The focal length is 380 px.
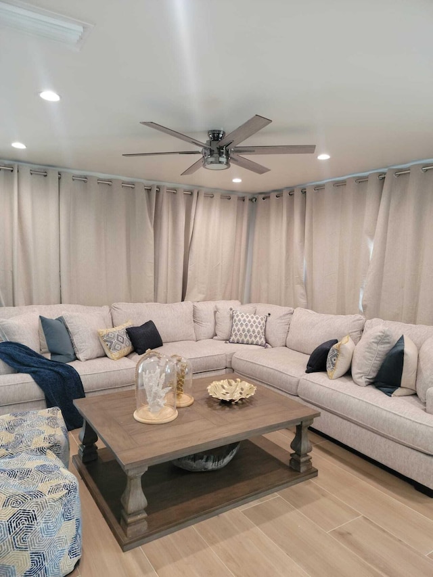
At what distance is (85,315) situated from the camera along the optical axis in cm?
379

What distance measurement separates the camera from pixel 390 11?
4.95ft

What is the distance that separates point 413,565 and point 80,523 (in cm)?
159

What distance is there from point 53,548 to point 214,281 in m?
3.97

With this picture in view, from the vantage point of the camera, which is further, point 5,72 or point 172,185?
point 172,185

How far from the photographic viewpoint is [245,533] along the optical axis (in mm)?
2014

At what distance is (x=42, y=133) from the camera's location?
3117mm

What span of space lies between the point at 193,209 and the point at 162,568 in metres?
4.06

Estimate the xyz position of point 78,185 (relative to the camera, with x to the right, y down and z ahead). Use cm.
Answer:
(-158, -118, 437)

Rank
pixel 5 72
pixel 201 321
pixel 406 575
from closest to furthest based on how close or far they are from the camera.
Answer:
pixel 406 575 < pixel 5 72 < pixel 201 321

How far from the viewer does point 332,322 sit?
3.75 metres

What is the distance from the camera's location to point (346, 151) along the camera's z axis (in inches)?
133

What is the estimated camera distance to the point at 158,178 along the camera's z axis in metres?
4.64

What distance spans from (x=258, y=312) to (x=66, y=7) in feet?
11.9

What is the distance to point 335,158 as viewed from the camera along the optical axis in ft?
11.9

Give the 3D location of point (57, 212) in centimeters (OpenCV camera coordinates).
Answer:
(-178, -85, 427)

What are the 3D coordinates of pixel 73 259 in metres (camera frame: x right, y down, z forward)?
(-1.65, -0.34, 4.39)

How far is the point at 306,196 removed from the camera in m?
4.79

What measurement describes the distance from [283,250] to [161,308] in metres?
1.83

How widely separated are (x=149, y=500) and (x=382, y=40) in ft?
8.67

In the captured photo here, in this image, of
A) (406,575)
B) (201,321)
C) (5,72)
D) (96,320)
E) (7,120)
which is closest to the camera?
(406,575)

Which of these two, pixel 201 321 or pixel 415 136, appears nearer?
pixel 415 136

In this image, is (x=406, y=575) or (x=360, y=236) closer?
(x=406, y=575)
